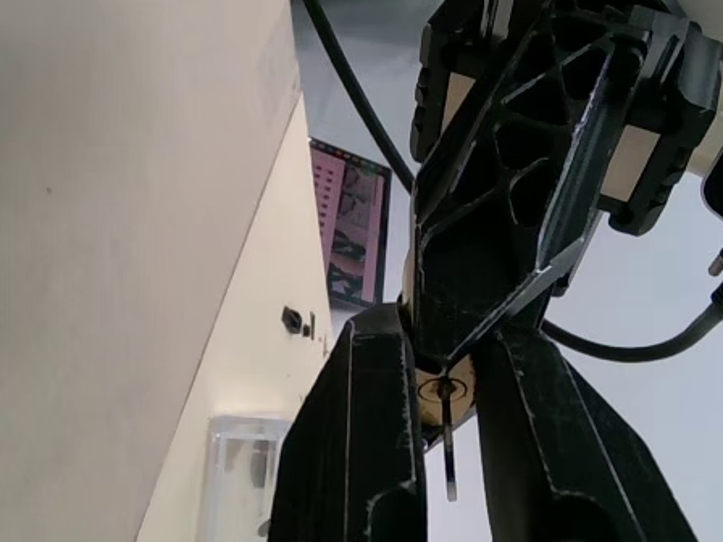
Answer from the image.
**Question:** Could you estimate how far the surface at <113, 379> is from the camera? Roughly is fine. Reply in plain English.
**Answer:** Relative to the camera, the surface at <113, 379> sits at a depth of 274 mm.

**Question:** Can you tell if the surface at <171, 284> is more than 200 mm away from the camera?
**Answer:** yes

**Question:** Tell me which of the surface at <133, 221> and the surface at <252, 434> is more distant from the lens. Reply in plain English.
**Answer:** Between the surface at <133, 221> and the surface at <252, 434>, the one lying at greater depth is the surface at <252, 434>.

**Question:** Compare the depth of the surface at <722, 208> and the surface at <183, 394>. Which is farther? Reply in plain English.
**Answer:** Comparing the surface at <183, 394> and the surface at <722, 208>, the more distant object is the surface at <183, 394>.

